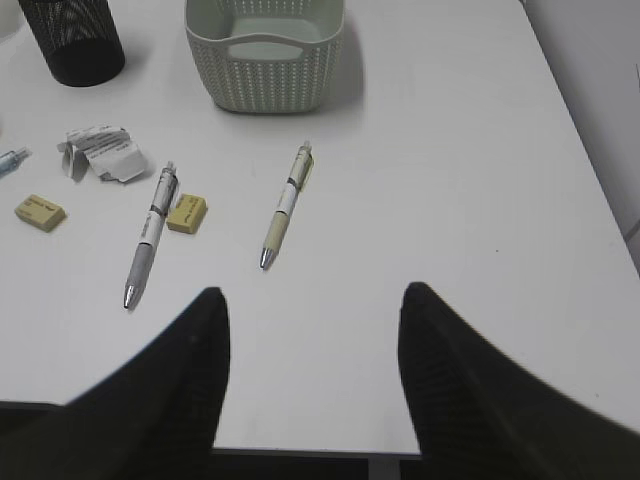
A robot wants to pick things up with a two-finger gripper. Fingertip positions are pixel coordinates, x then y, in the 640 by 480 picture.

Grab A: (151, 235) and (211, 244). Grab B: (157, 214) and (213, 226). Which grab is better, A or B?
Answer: B

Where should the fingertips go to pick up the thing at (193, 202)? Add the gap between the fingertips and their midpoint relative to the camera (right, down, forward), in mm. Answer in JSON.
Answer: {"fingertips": [[163, 209], [212, 222]], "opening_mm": 44, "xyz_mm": [-113, -5, 414]}

